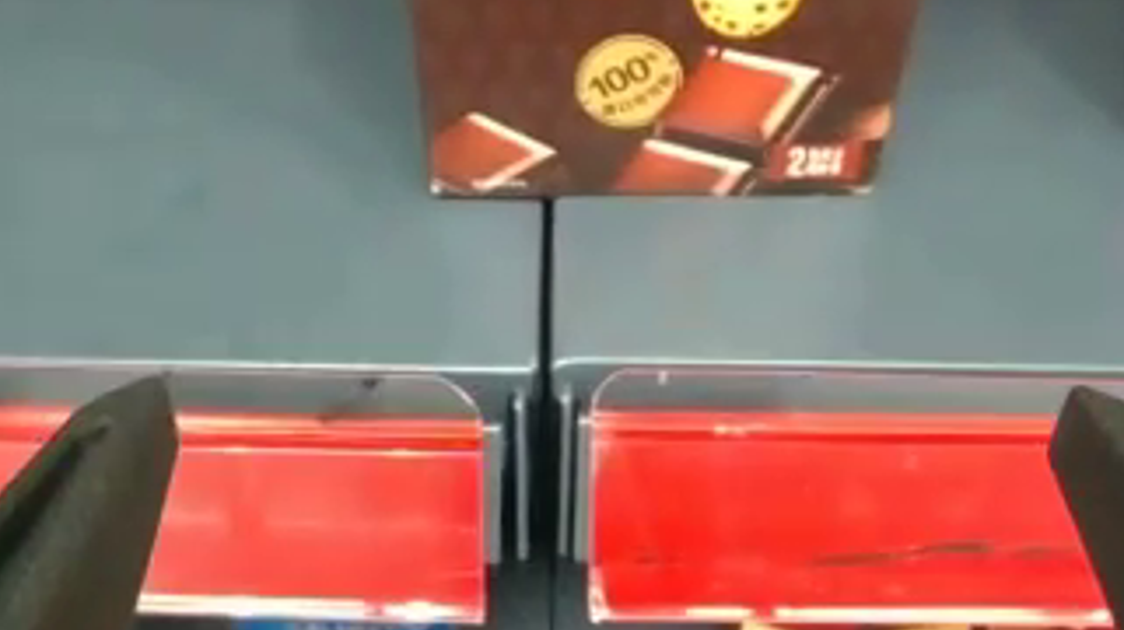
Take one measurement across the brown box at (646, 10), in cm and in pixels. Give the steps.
Real size ≈ 9.2 cm
Opposite edges: (414, 10), (919, 10)
Size in pixels = 919 - 414 = 505 px
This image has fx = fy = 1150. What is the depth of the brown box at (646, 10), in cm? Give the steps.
Distance = focal length · real size / size in pixels = 1150 · 9.2 / 505 = 21.0 cm
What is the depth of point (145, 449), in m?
0.112
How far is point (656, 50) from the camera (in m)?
0.214
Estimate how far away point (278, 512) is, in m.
0.214
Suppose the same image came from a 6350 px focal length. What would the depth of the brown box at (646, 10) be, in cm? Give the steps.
Distance = focal length · real size / size in pixels = 6350 · 9.2 / 505 = 115.7 cm
